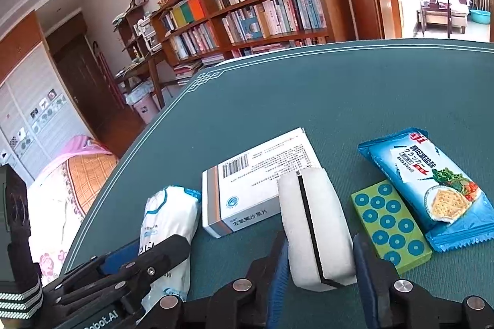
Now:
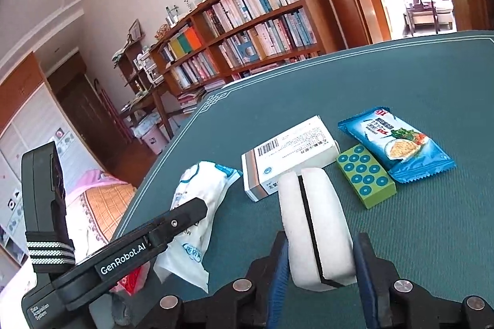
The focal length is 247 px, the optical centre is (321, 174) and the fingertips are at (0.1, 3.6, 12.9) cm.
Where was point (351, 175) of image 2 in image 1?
[373, 230]
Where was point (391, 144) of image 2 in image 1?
[433, 194]
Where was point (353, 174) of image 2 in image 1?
[376, 229]
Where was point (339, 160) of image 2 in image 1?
[356, 202]
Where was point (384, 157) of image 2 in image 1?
[423, 213]
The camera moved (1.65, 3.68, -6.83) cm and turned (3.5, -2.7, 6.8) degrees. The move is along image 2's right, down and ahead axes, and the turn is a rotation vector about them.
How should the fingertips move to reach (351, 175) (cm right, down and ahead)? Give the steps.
Same point in image 1: (373, 230)
Lens distortion: small
With the camera's turn undone = (373, 230) rotated by (-3.5, 2.7, -6.8) degrees = (394, 239)
Parallax in y = 239 − 175 = 64 px
Pixels from centre = 239 − 174 = 65 px
Depth = (focal length × move down − pixels from centre × move ahead) / parallax = (247 × 3.68 − 65 × (-6.83)) / 64 = (908.96 − (-443.95)) / 64 = 1352.91 / 64 = 21.1 cm
Right of the camera = (x − centre x) × depth / focal length = (351 − 321) × 21.1 / 247 = 2.6 cm
Down from the camera = (y − centre y) × depth / focal length = (175 − 174) × 21.1 / 247 = 0.1 cm
Offset = (right, down, depth) − fingertips = (2.6, 0.1, 21.1) − (0.1, 3.6, 12.9) = (2.5, -3.5, 8.2) cm
Between the fingers? no
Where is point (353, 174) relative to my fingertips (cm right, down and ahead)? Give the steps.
Same point in image 1: (376, 229)
Lens distortion: small
With the camera's turn undone = (376, 229) rotated by (-3.5, 2.7, -6.8) degrees = (396, 238)
Parallax in y = 238 − 174 = 64 px
Pixels from centre = 238 − 174 = 64 px
Depth = (focal length × move down − pixels from centre × move ahead) / parallax = (247 × 3.68 − 64 × (-6.83)) / 64 = (908.96 − (-437.12)) / 64 = 1346.08 / 64 = 21.0 cm
Right of the camera = (x − centre x) × depth / focal length = (353 − 321) × 21.0 / 247 = 2.7 cm
Down from the camera = (y − centre y) × depth / focal length = (174 − 174) × 21.0 / 247 = 0.0 cm
Offset = (right, down, depth) − fingertips = (2.7, 0.0, 21.0) − (0.1, 3.6, 12.9) = (2.6, -3.6, 8.1) cm
Between the fingers? no
